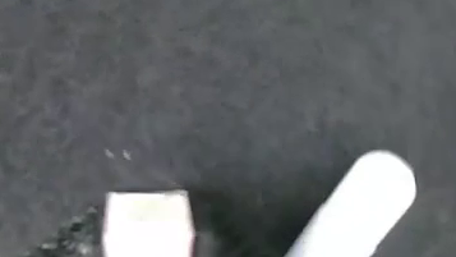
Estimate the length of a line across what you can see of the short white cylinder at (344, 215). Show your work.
Physical size ≈ 1.4 cm
Edge pixels: (325, 200), (380, 243)
Size in the image = √((380 − 325)² + (243 − 200)²) = 70 px
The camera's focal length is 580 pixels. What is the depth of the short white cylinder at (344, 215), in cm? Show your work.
Depth = focal length × physical size / size in the image = 580 × 1.4 / 70 = 11.6 cm
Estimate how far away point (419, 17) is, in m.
0.10
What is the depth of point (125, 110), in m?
0.11
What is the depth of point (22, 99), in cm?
11.2
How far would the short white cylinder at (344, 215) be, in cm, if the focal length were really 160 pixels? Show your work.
Depth = focal length × physical size / size in the image = 160 × 1.4 / 70 = 3.2 cm
